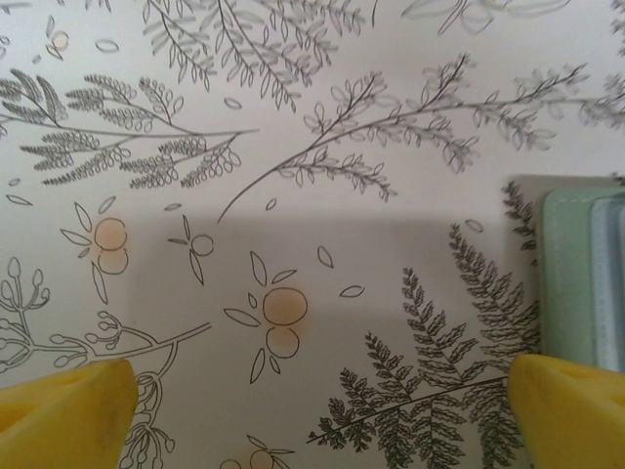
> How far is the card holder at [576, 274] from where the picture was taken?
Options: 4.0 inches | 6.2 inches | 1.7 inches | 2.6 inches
4.0 inches
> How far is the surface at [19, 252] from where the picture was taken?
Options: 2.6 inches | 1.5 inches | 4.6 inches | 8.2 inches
4.6 inches
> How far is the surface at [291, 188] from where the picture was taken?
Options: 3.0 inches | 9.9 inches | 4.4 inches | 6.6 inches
4.4 inches
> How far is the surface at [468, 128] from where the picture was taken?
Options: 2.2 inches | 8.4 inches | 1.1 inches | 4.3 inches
4.3 inches
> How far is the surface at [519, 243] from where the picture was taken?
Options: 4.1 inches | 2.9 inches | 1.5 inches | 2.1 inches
4.1 inches
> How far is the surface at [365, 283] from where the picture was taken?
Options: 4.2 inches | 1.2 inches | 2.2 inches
4.2 inches
